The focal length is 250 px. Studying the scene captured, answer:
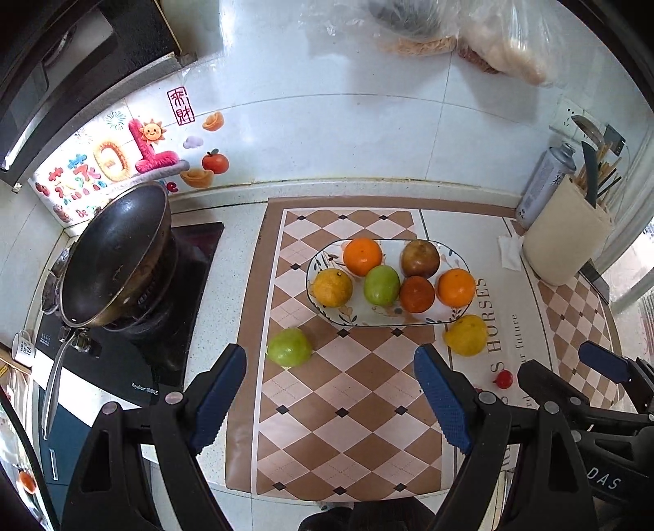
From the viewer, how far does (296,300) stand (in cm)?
40.5

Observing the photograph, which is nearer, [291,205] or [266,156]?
[266,156]

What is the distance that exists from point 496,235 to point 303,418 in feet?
1.712

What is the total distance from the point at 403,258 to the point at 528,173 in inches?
16.54

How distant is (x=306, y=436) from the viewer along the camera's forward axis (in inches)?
11.57

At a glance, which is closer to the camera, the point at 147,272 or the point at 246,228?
the point at 147,272

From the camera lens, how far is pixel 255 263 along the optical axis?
1.468 feet

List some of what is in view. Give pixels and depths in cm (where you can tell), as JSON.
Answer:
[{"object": "black wok", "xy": [116, 257], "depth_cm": 39.3}, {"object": "green fruit", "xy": [289, 347], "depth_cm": 31.8}, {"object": "small red fruit", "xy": [504, 378], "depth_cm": 29.3}, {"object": "yellow fruit", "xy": [467, 334], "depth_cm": 30.4}, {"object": "patterned oval plate", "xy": [325, 311], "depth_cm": 36.4}, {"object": "cream utensil holder", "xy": [565, 241]}]

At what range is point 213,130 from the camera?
1.256 ft

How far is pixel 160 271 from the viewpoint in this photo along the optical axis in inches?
13.80

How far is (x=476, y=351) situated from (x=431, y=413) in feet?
0.357

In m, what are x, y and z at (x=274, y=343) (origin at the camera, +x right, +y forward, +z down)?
(-0.073, 0.324, 0.089)

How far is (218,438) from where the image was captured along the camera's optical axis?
28.9cm

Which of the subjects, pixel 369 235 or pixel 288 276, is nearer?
pixel 288 276

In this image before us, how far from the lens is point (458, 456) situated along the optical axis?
258mm

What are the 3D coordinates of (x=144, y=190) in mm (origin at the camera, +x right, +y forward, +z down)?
(-368, 379, -173)

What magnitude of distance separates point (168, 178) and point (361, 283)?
1.633 ft

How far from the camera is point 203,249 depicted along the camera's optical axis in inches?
18.52
